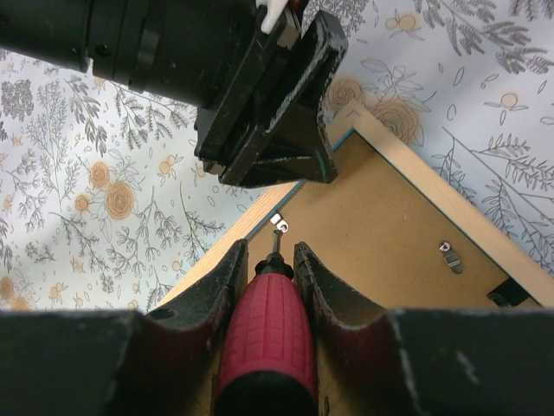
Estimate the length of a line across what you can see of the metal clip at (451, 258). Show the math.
Actual size ~ 2.2 cm
Endpoints: (443, 241), (459, 273)
Size in the image = sqrt((459 - 443)**2 + (273 - 241)**2) = 36 px
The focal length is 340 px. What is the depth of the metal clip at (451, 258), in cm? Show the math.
Distance = focal length * actual size / size in the image = 340 * 2.2 / 36 = 20.8 cm
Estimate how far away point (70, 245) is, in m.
0.37
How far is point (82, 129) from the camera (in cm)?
37.1
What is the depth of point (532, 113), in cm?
21.2
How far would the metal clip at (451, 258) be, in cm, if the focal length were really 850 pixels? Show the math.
Distance = focal length * actual size / size in the image = 850 * 2.2 / 36 = 51.9 cm
